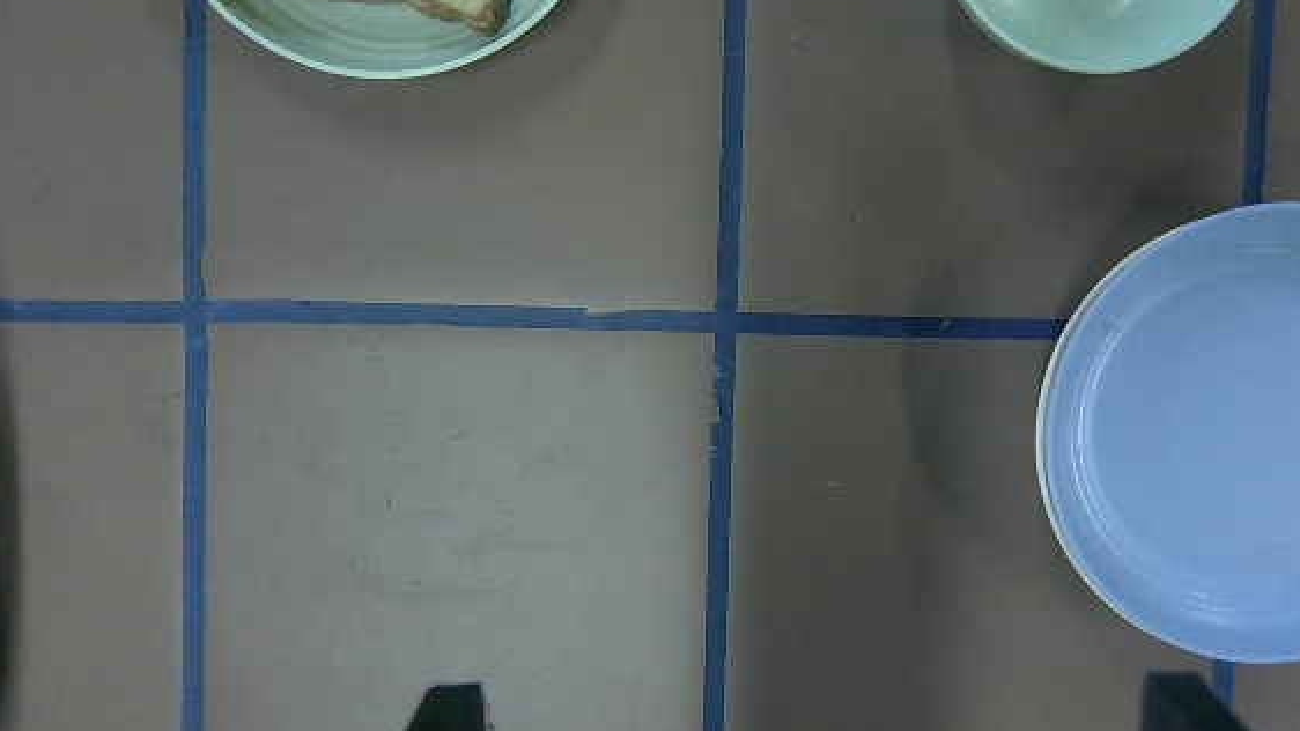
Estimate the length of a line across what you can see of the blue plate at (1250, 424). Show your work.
Actual size: about 20.0 cm
Edges: (1246, 209), (1246, 660)
Size in the image = 660 - 209 = 451 px
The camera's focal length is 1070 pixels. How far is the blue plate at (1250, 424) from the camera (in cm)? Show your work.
Distance from the camera = focal length * actual size / size in the image = 1070 * 20.0 / 451 = 47.5 cm
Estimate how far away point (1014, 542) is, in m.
0.50
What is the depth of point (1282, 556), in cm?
49.4
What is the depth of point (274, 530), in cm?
49.0
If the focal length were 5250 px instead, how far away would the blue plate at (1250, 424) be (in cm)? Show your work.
Distance from the camera = focal length * actual size / size in the image = 5250 * 20.0 / 451 = 232.8 cm
